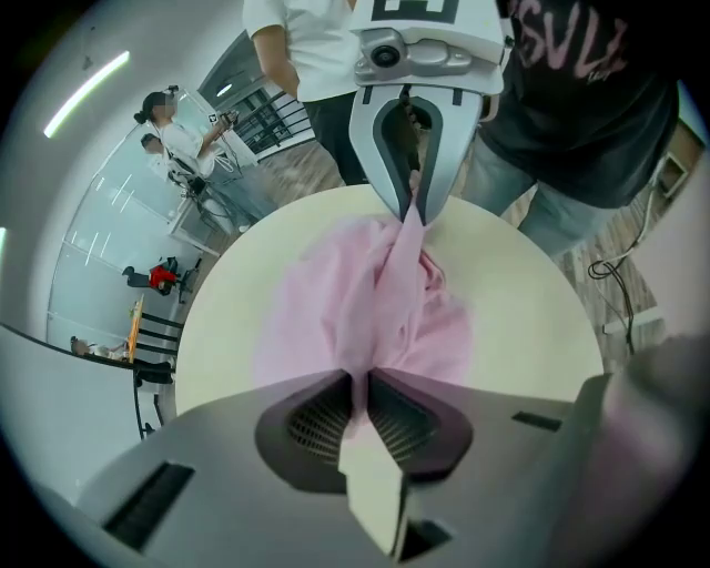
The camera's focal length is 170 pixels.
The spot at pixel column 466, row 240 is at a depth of 0.19 m.
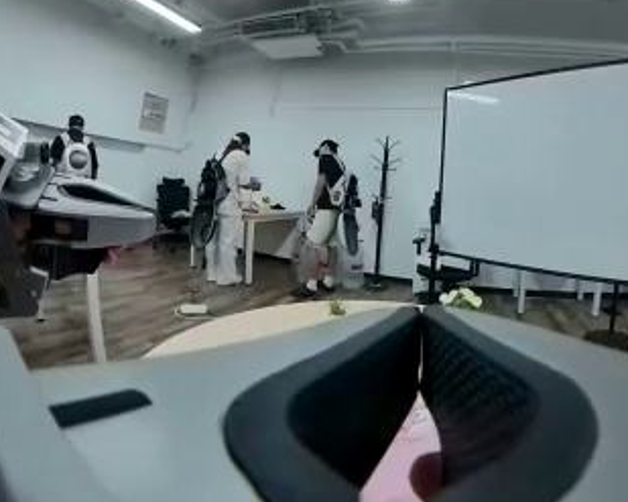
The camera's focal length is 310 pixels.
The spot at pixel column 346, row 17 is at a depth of 2.84 m.
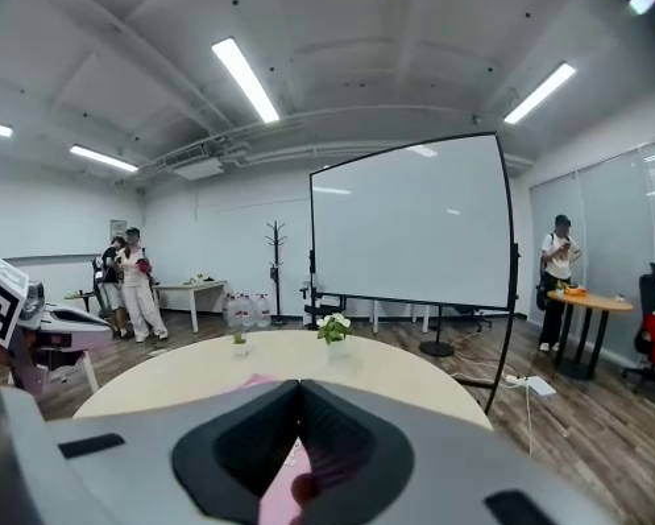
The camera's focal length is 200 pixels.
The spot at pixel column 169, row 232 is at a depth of 3.60 m.
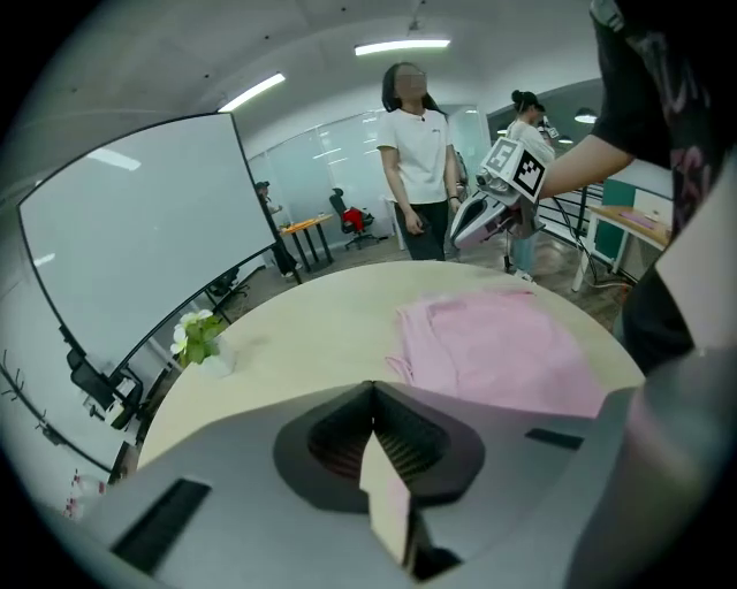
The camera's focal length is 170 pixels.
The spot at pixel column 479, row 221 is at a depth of 0.23 m.
